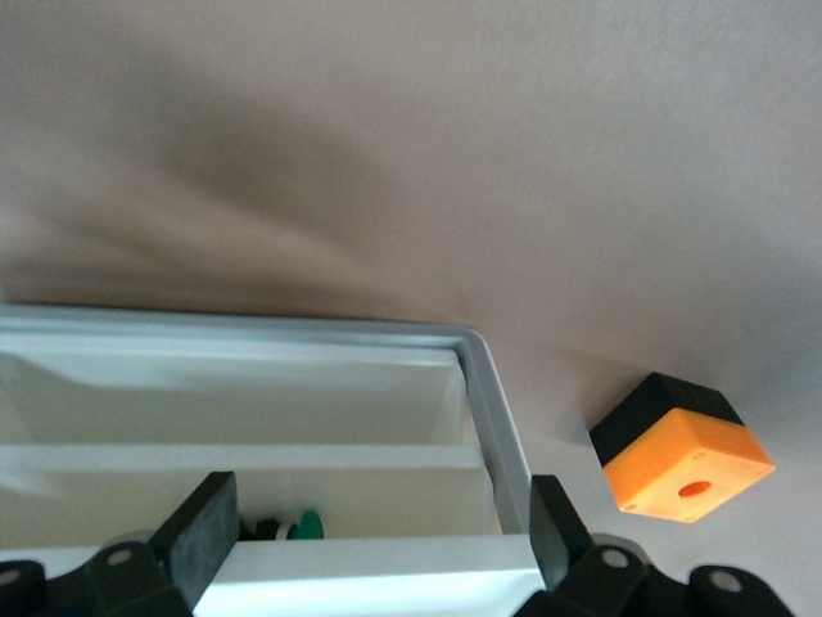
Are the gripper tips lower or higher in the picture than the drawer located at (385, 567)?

higher

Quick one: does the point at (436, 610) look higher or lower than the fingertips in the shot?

lower

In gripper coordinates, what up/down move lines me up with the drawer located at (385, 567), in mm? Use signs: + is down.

27

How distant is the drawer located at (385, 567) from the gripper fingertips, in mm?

28

